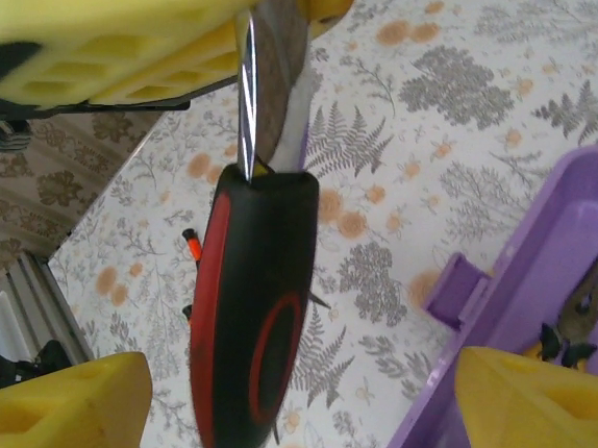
### Which appears later when sweeping across the photo from right to left, the purple handle at (461,282) or the black-and-red handle at (255,271)?
A) the black-and-red handle
B) the purple handle
A) the black-and-red handle

### Under the rule 'ignore the black-and-red handle at (255,271) unless it is the farther of it and the purple handle at (461,282) from the lens', is the black-and-red handle at (255,271) ignored?
A) yes
B) no
A) yes

### Would the purple box at (577,220) get closer to the centre if the camera's view shifted right?
A) yes
B) no
A) yes

### Rebuilding this photo as paper cutout layers, should the purple handle at (461,282) be placed behind the black-and-red handle at (255,271)?
A) no
B) yes
B) yes

